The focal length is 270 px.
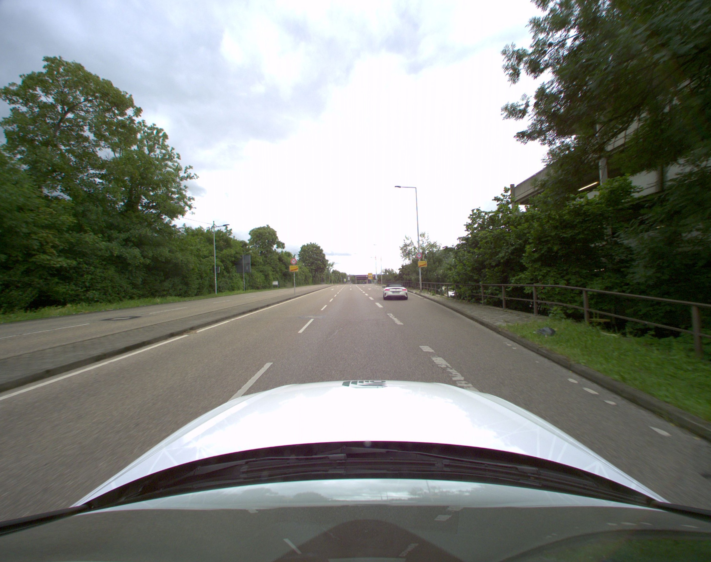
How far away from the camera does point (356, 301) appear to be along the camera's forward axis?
1934cm

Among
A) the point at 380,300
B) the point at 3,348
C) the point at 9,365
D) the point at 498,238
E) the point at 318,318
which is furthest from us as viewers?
the point at 380,300

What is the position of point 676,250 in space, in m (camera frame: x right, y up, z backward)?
(7.58, 0.68, -6.38)

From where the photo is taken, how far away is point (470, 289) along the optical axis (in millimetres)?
14415

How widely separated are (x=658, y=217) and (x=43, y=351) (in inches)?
539

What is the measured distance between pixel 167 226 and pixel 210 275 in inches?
390

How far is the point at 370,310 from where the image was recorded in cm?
1353

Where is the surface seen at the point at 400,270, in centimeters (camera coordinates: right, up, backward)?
(818, 178, -5416)

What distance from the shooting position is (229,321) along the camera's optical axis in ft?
32.9

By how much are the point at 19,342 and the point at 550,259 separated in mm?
16892

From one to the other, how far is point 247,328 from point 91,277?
1359cm

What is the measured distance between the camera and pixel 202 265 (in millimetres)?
26246

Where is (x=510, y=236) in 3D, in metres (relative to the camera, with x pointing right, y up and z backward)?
(6.88, 1.94, -12.19)

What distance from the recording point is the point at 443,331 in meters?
7.84

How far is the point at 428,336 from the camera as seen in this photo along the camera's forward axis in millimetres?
7209

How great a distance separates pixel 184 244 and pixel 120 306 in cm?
1290

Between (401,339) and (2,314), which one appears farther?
(2,314)

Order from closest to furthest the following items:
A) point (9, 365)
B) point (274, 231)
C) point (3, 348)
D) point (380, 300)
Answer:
point (9, 365) < point (3, 348) < point (380, 300) < point (274, 231)

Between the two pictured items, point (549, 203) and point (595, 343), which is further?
point (549, 203)

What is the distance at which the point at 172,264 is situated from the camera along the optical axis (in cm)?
2260

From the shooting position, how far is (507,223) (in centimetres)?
1255

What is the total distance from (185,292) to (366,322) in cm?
2163

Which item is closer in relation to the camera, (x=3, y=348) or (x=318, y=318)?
(x=3, y=348)
